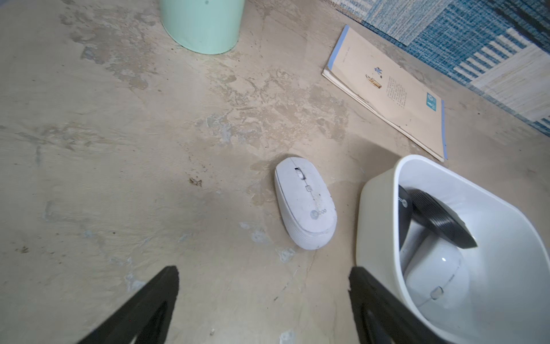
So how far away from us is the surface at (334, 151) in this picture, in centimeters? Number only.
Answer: 27.2
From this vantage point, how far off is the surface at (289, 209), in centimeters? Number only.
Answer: 19.9
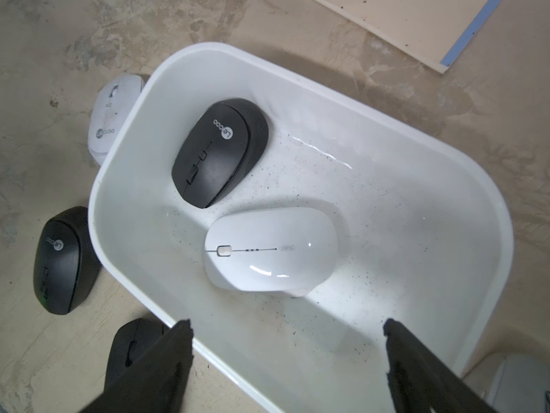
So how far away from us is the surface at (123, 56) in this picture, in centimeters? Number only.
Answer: 28.0
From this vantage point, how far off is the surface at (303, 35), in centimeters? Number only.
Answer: 22.6
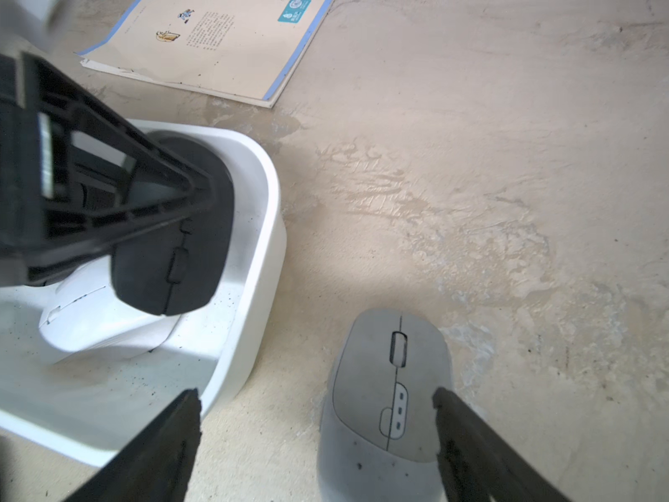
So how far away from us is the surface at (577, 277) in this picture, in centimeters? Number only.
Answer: 18.7
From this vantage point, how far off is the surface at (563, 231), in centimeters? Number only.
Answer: 19.9
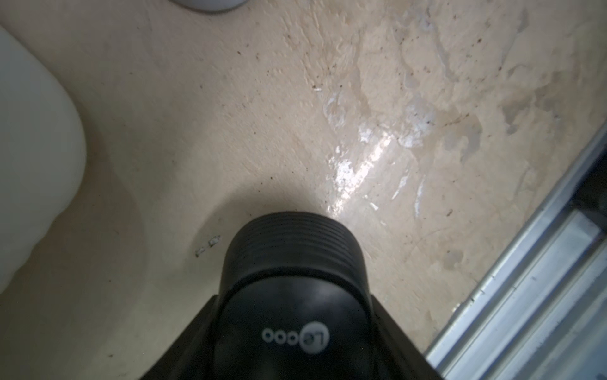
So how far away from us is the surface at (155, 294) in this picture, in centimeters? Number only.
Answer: 11.2
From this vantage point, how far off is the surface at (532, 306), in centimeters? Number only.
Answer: 13.6
